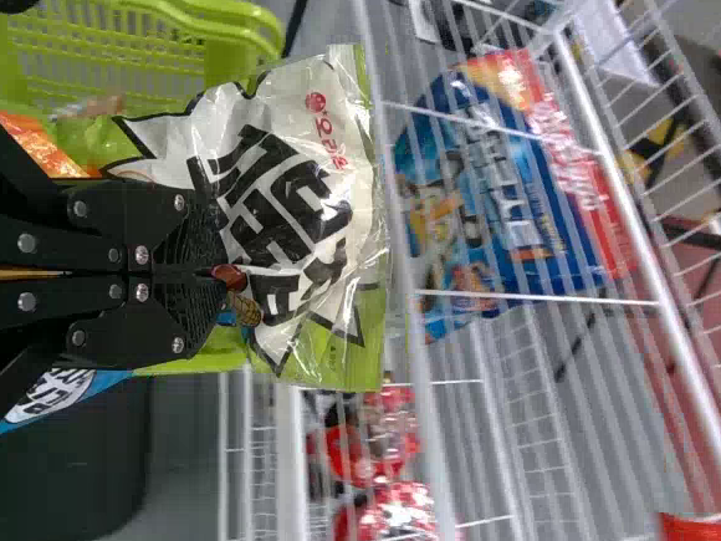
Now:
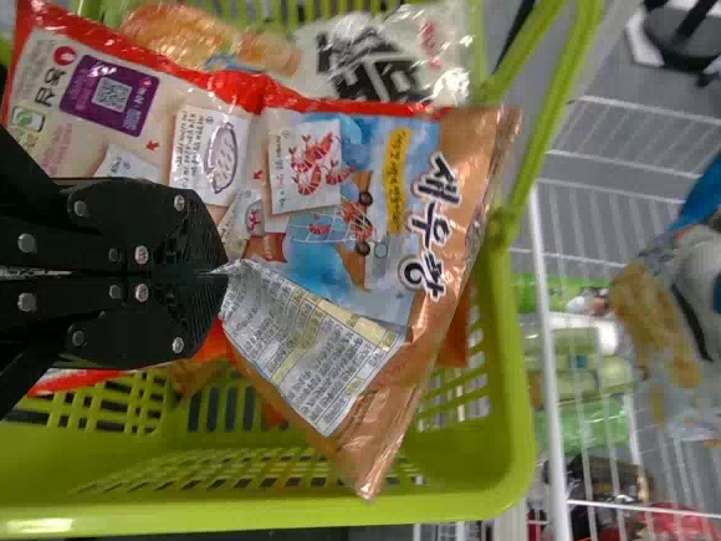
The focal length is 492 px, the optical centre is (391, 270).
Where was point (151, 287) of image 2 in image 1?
on the gripper
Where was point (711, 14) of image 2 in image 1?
[476, 0]
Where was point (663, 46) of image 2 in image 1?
[439, 24]
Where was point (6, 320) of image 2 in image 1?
on the gripper
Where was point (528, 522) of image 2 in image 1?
[305, 426]
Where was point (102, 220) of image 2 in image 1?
on the gripper
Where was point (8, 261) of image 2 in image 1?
on the gripper
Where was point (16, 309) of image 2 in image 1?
on the gripper
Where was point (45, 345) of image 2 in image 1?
on the gripper
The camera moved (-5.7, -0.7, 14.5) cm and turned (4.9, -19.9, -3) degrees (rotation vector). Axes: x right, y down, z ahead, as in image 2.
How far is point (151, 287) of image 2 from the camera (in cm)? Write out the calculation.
Match in image 1: it moves with the camera, so can't triangulate
Depth by eye ≈ 13.2 cm
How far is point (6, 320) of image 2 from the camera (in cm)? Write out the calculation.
Match in image 1: it moves with the camera, so can't triangulate
Depth by eye ≈ 9.3 cm
